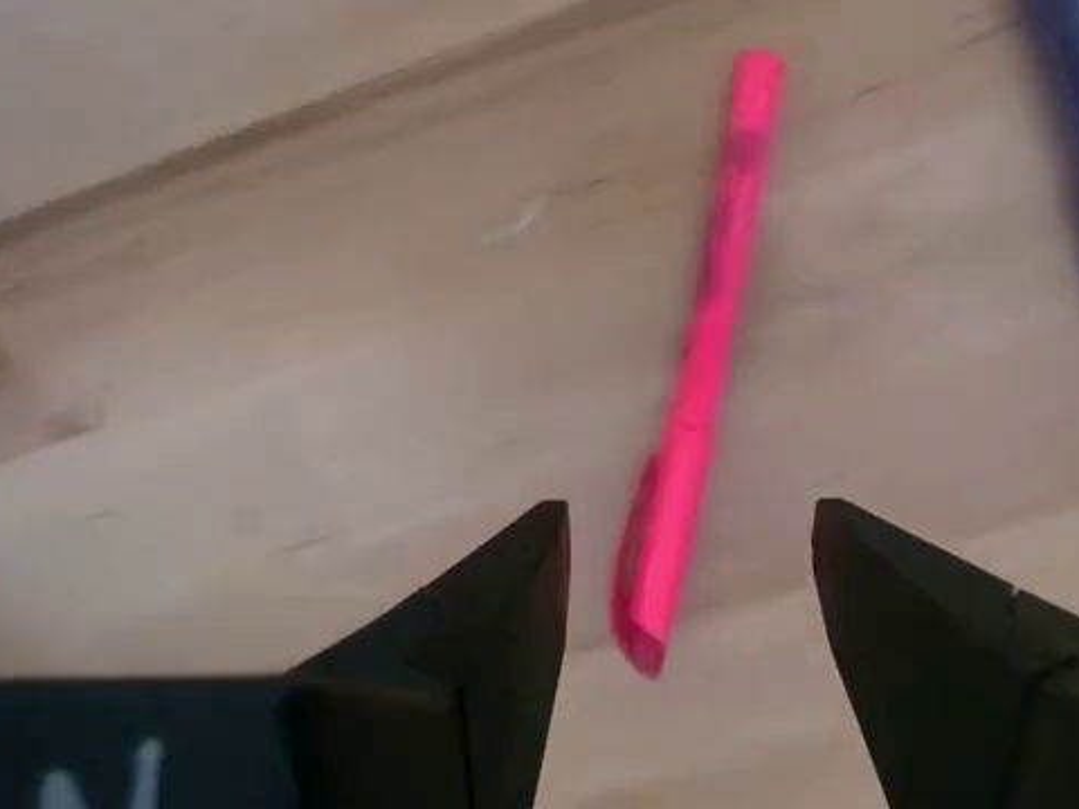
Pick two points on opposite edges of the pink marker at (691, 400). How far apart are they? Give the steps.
True size: about 13.7 cm
Edge pixels: (630, 659), (772, 58)
Apparent size = sqrt((772 - 630)^2 + (659 - 58)^2) = 618 px
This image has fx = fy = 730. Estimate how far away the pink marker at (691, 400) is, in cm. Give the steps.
Depth = focal length * true size / apparent size = 730 * 13.7 / 618 = 16.2 cm
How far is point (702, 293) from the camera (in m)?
0.15
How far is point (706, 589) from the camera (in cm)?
18.0
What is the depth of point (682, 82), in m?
0.14
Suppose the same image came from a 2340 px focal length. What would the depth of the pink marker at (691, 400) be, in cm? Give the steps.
Depth = focal length * true size / apparent size = 2340 * 13.7 / 618 = 51.9 cm
